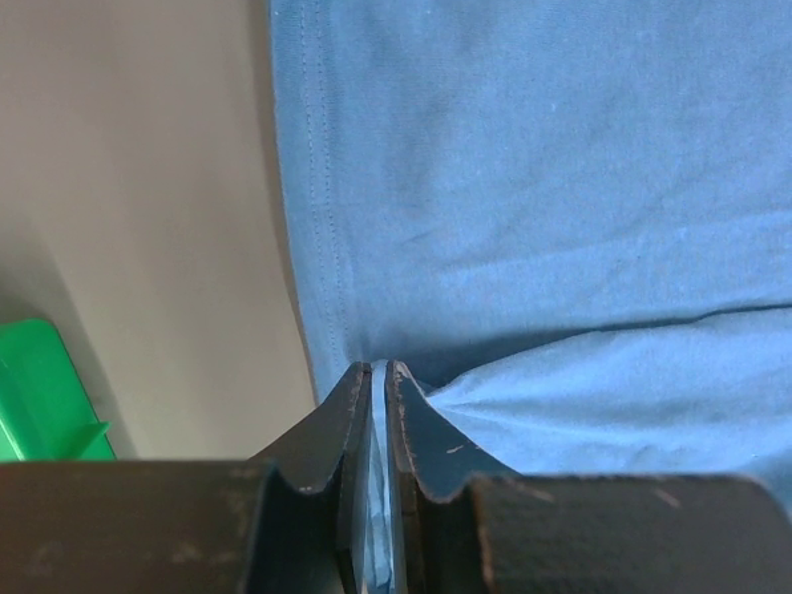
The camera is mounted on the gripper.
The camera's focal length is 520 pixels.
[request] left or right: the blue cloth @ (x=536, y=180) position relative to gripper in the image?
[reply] Right.
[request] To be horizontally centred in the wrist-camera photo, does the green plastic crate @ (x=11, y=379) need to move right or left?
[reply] Right.
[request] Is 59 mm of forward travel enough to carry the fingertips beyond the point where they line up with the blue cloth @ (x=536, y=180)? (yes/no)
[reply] No.
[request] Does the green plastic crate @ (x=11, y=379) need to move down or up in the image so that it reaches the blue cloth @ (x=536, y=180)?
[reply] Up.
